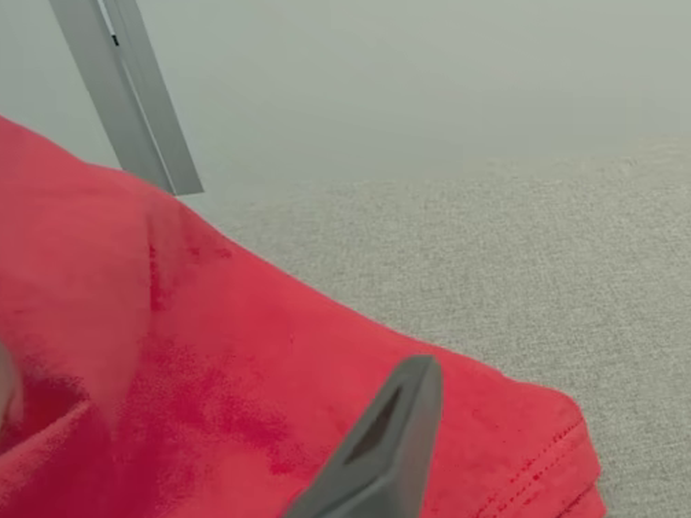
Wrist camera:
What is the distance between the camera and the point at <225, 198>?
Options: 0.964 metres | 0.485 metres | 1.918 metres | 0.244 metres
0.485 metres
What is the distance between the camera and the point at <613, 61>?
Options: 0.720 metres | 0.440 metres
0.720 metres
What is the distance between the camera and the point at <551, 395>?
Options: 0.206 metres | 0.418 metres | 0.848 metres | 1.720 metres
0.206 metres
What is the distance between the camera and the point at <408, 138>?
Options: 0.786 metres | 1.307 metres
0.786 metres
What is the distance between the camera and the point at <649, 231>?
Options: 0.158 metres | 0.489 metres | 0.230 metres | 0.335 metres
0.335 metres
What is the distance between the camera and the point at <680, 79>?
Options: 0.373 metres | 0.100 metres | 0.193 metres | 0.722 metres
0.722 metres
